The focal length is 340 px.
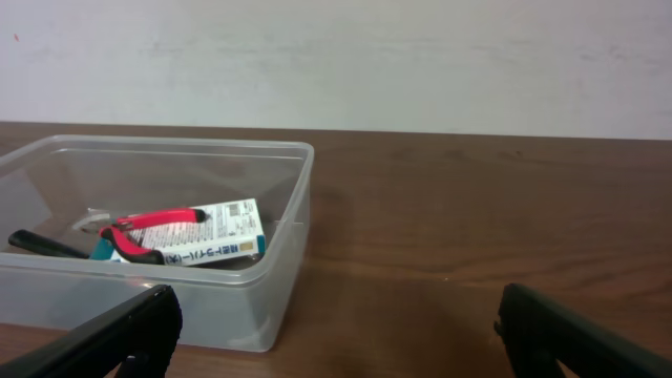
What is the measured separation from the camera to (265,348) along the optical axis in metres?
0.260

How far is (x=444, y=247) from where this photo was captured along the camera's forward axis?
1.163 feet

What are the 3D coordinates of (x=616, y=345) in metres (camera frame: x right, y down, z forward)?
(0.052, 0.029, 0.062)

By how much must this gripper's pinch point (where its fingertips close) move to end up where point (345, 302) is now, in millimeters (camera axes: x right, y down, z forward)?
(12, 67, 205)

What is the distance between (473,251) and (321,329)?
0.176 m

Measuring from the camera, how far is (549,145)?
0.548 meters

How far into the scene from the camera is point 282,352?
10.31 inches

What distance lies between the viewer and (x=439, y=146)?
556 millimetres

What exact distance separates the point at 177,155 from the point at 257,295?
0.711 ft

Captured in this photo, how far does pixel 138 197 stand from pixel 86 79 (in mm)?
396

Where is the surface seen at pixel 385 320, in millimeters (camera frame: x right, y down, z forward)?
(44, 111, 283)

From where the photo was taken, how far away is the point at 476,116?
0.572 m

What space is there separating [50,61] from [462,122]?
0.767 metres

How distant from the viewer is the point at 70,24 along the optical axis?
1.944 feet

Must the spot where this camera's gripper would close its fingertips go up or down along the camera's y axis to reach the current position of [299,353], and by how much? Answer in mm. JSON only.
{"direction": "down", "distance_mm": 92}

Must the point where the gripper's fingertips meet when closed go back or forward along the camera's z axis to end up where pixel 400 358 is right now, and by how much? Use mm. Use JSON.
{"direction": "forward", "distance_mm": 159}

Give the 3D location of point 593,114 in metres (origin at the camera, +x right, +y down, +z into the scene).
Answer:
(0.418, -0.116, 0.540)

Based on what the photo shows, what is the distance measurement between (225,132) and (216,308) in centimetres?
45.4

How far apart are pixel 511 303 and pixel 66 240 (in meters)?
0.454

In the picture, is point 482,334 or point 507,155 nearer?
point 482,334

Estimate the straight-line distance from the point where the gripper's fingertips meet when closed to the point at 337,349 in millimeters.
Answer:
190

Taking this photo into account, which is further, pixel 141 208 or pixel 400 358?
pixel 141 208

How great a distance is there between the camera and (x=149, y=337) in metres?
0.085

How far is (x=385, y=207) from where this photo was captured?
0.418 m

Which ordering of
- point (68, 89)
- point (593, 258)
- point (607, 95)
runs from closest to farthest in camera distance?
point (593, 258)
point (607, 95)
point (68, 89)

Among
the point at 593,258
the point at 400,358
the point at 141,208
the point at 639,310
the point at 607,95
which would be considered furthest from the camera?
the point at 607,95

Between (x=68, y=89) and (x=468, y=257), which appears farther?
(x=68, y=89)
